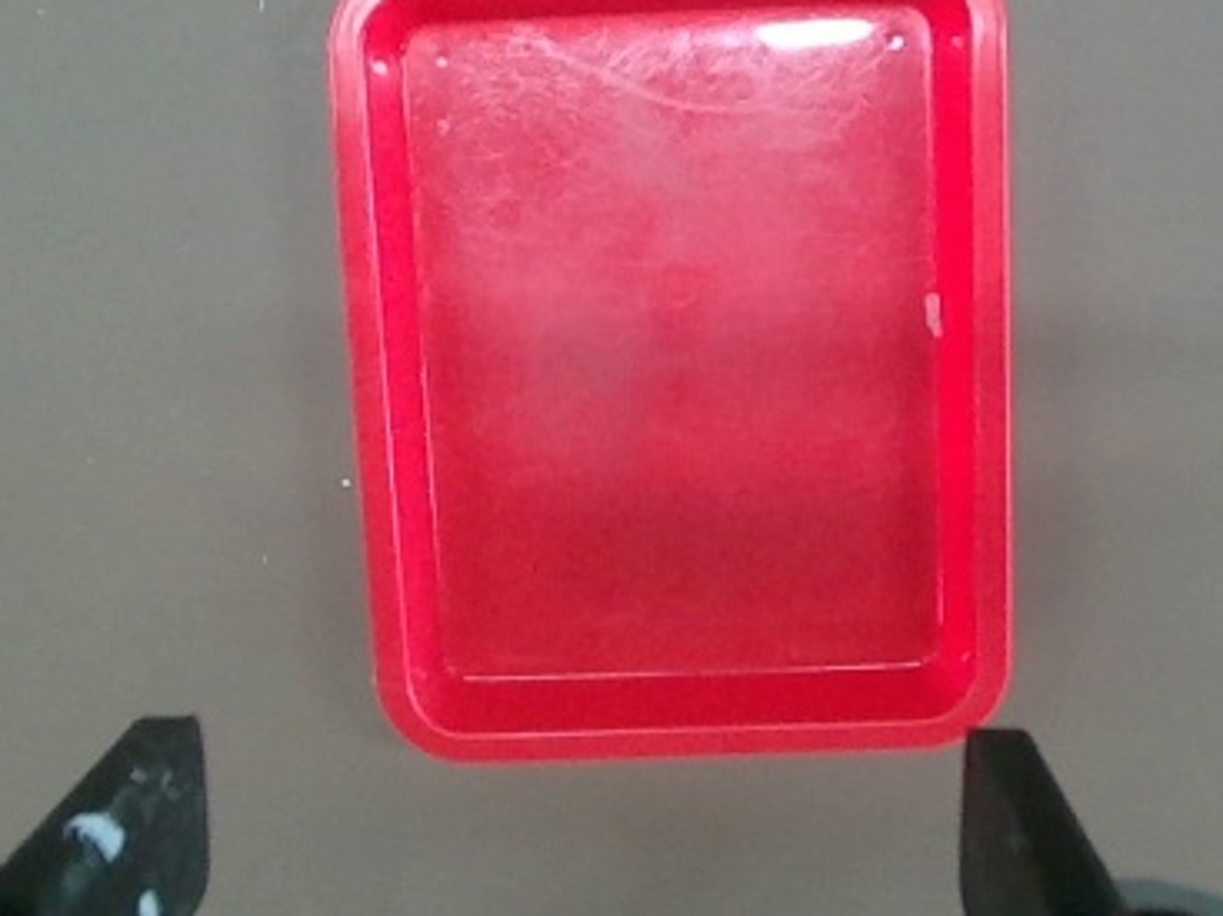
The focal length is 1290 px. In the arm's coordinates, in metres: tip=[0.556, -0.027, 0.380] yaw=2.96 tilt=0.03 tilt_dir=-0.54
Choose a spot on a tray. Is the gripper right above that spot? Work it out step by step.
Tray: pixel (678, 194)
Where the gripper would land: (673, 330)
Error right in the image ≈ 0.003 m
Error up in the image ≈ 0.057 m
Image right, in the arm's axes = (cos(yaw), sin(yaw)) = (cos(2.96), sin(2.96)) = (-0.984, 0.181)
Image up, in the arm's axes = (-sin(yaw), cos(yaw)) = (-0.181, -0.984)
Move = error right × image right + error up × image up = 0.003 × (-0.984, 0.181) + 0.057 × (-0.181, -0.984) = (-0.013, -0.056) m
New position = tip + move = (0.556, -0.027) + (-0.013, -0.056) = (0.543, -0.083) m
Distance to move = √((-0.013)² + (-0.056)²) = 0.057 m
Lined up (within 0.02 m)? 0.057 ≥ 0.02, so no
